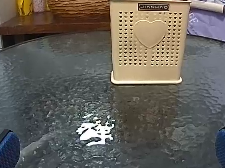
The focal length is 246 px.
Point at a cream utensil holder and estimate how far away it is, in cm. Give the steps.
Location: (146, 44)
Edges: (111, 40), (185, 39)
Size in pixels = sqrt((185 - 111)**2 + (40 - 39)**2) = 74 px
True size ~ 13.0 cm
Depth = focal length * true size / size in pixels = 246 * 13.0 / 74 = 43.2 cm
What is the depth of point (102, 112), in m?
0.362
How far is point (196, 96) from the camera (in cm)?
41.0
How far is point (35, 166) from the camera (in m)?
0.244
